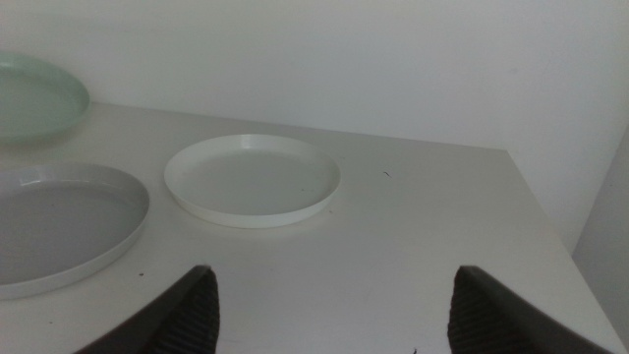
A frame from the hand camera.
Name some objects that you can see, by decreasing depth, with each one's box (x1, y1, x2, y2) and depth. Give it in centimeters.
- light green round tray: [0, 50, 90, 143]; 61.6 cm
- white round tray: [164, 135, 340, 228]; 49.3 cm
- white round tray: [0, 163, 149, 299]; 39.8 cm

